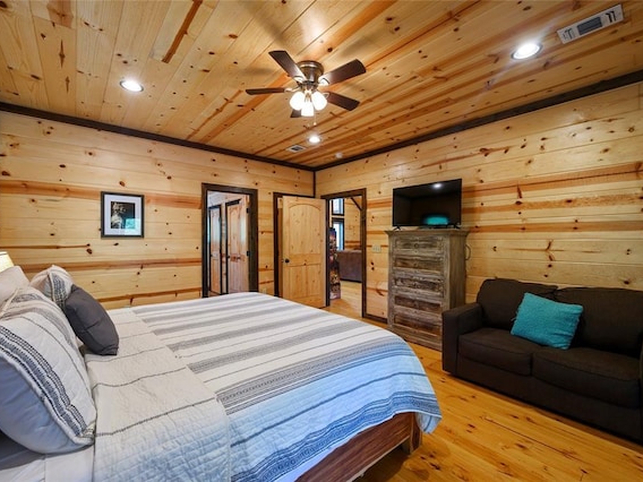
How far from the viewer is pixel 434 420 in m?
1.77

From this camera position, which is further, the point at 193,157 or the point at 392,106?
the point at 193,157

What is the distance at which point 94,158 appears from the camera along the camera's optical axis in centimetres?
334

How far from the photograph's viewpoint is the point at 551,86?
8.98ft

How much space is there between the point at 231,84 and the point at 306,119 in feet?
3.36

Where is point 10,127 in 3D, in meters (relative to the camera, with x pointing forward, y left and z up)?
(2.87, 3.18, 1.16)

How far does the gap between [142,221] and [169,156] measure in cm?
94

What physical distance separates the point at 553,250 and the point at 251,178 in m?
4.00

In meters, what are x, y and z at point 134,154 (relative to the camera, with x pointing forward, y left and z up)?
(3.60, 2.37, 1.09)

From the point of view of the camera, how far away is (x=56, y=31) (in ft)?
5.97

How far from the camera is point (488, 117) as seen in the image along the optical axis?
11.1 feet

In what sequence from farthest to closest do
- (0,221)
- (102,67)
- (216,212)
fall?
(216,212) → (0,221) → (102,67)

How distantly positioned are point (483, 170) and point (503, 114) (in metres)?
0.60

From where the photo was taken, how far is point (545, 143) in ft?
10.0

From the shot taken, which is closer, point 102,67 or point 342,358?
point 342,358

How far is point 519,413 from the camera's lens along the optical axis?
2333 mm

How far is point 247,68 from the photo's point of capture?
2.28 m

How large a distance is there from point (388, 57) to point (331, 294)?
15.8 feet

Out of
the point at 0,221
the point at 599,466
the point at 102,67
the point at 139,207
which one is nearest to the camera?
the point at 599,466

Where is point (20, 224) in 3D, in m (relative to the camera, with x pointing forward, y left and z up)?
(2.94, 3.15, 0.17)

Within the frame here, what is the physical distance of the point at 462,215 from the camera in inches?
144

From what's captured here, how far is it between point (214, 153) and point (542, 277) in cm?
437

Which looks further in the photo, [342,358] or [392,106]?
[392,106]
